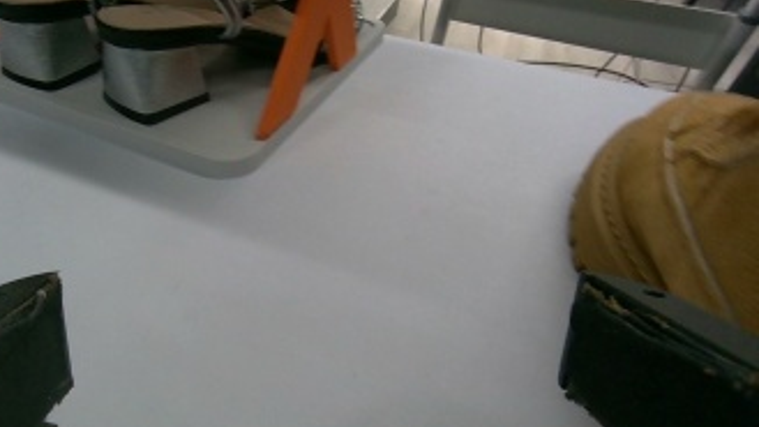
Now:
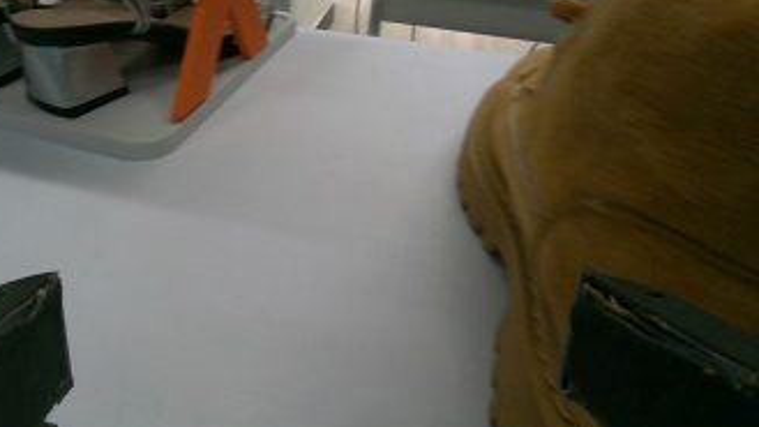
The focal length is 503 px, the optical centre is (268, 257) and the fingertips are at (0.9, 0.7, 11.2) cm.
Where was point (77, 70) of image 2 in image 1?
[160, 75]
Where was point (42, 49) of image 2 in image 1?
[127, 51]
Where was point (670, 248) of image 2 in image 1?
out of view
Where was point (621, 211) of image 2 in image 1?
out of view
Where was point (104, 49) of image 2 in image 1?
[191, 54]
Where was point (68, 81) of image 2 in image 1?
[150, 86]
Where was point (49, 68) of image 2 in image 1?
[133, 71]
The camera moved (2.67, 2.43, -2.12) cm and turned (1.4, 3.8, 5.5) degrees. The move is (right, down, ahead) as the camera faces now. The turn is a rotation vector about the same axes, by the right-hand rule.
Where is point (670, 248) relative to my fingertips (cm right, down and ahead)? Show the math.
Match in image 1: out of view, so can't triangulate
Depth ≈ 11.8 cm
Right of the camera = (x - centre x) · depth / focal length = (670 - 268) · 11.8 / 503 = 9.4 cm
Down from the camera = (y - centre y) · depth / focal length = (248 - 257) · 11.8 / 503 = -0.2 cm
From the fingertips = (right, down, depth) - fingertips = (9.4, -0.2, 11.8) - (0.9, 0.7, 11.2) = (8.5, -0.9, 0.6) cm
Is that point where the fingertips would close? no
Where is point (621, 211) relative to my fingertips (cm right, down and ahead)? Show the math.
Match in image 1: out of view, so can't triangulate
Depth ≈ 13.3 cm
Right of the camera = (x - centre x) · depth / focal length = (621 - 268) · 13.3 / 503 = 9.3 cm
Down from the camera = (y - centre y) · depth / focal length = (211 - 257) · 13.3 / 503 = -1.2 cm
From the fingertips = (right, down, depth) - fingertips = (9.3, -1.2, 13.3) - (0.9, 0.7, 11.2) = (8.4, -1.9, 2.1) cm
Is that point where the fingertips would close? no
